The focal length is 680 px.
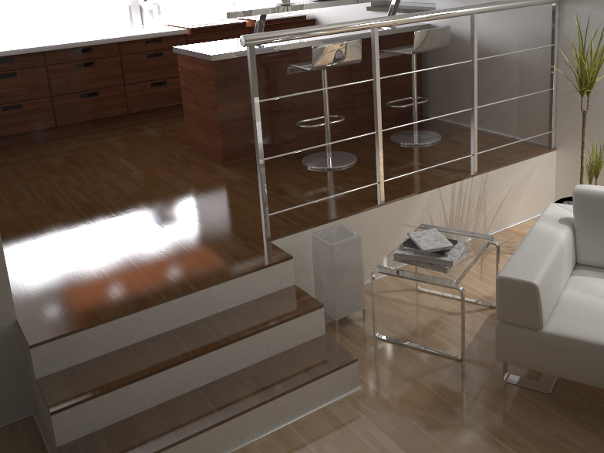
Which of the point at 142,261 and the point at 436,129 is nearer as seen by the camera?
the point at 142,261

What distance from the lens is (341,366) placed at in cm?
300

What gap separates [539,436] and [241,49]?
120 inches

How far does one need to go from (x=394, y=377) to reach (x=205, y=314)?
895 millimetres

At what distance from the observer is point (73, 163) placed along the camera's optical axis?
16.5 ft

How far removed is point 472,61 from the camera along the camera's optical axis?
13.0 feet

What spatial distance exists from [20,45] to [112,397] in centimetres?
385

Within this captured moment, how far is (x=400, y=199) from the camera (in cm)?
394

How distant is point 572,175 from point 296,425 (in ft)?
8.98

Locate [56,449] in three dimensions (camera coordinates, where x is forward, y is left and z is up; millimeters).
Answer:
(2694, 911, -818)

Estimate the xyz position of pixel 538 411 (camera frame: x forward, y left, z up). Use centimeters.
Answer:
(286, -97, -75)

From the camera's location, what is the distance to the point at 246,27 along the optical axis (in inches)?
248

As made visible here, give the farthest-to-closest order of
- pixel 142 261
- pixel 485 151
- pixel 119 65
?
pixel 119 65
pixel 485 151
pixel 142 261

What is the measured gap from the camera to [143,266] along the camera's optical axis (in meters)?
3.33

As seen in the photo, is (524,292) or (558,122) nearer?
(524,292)

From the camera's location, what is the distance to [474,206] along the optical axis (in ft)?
14.1

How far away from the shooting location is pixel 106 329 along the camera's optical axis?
2.91 metres

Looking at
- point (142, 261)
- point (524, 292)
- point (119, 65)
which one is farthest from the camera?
point (119, 65)

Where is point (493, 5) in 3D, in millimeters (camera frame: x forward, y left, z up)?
(3899, -1154, 1326)

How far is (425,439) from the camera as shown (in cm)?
277

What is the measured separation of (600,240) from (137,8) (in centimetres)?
466

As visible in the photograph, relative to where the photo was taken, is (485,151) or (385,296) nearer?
(385,296)

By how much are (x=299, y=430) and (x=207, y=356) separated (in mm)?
479
